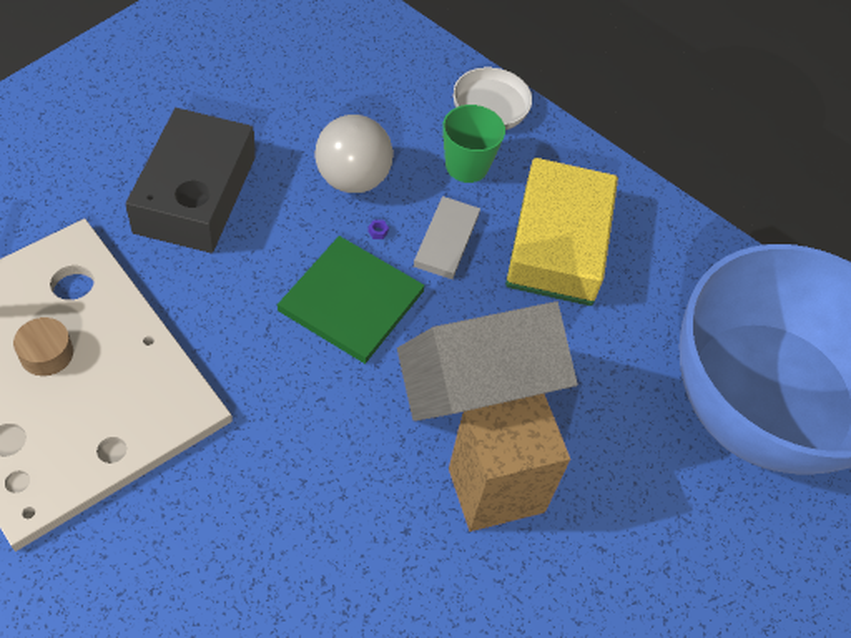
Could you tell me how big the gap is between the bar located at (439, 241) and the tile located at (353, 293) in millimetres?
Approximately 14 millimetres.
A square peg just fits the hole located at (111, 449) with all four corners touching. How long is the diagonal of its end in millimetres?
Approximately 18 millimetres.
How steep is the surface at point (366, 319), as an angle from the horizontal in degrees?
Approximately 0°.
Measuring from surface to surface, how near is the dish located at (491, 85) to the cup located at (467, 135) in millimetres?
Approximately 17 millimetres.
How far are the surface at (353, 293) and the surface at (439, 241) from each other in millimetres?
Approximately 79 millimetres.
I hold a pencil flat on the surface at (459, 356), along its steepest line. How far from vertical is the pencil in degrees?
Approximately 64°.
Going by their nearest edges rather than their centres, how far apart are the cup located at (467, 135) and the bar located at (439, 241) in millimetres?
Approximately 24 millimetres.
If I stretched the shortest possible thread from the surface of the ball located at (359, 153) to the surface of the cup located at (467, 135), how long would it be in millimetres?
Approximately 39 millimetres.
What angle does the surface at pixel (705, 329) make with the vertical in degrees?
Approximately 27°.
